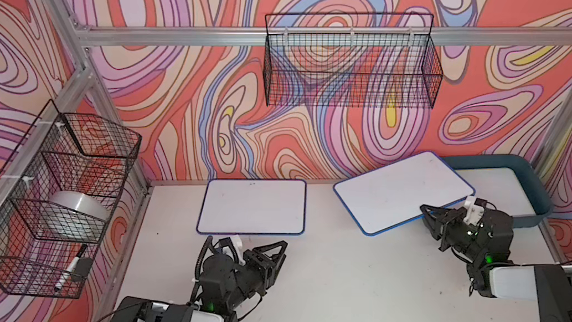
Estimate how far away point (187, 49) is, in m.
0.95
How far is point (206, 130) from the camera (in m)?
1.13
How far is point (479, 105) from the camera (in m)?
1.08
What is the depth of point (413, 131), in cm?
114.6
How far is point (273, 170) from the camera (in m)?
1.24
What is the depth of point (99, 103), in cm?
102.3
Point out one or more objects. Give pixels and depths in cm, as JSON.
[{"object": "silver tape roll", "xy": [81, 215], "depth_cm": 70.7}]
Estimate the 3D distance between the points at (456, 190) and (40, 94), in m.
0.95
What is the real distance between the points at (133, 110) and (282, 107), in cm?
38.9
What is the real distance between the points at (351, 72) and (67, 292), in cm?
77.7
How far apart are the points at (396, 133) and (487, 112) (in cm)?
24.6
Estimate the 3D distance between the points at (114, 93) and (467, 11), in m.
0.87
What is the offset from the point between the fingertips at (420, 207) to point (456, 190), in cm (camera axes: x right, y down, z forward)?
10.9, -4.6, 6.7
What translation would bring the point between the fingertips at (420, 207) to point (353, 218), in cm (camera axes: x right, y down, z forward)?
-15.7, 2.6, 1.1
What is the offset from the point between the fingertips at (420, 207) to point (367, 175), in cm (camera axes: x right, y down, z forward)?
-10.9, -8.7, 11.2
